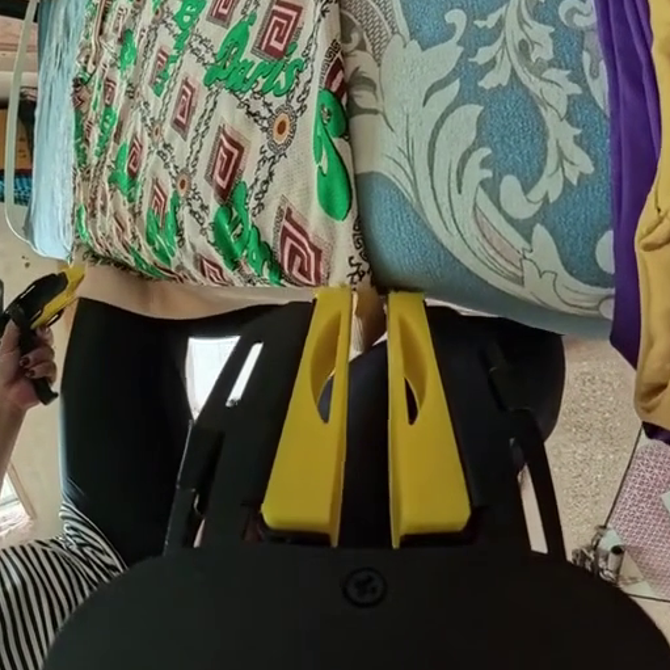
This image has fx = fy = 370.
Say the depth of the sweater at (218, 71). Use centimeters.

21.9

Please report the distance between the lens and the bedspread at (480, 58). Use centimeters.

11.6

Which is at a greater distance from the camera, pixel (142, 336) or pixel (425, 508)?

pixel (142, 336)

Estimate the distance from the camera to pixel (316, 34). Use centimeters.

15.8

Give me the difference in range between pixel (71, 134) and pixel (508, 118), the first being farther. Use centimeters.

45.2

Quick one: depth of pixel (91, 449)? Use centimeters.

39.1

If I'm looking through this camera, how far away is pixel (581, 116)? Use centimeters.

9.9

Find the real distance, not the image one, between the bedspread at (480, 58) and pixel (91, 449). Use centimeters.

52.1

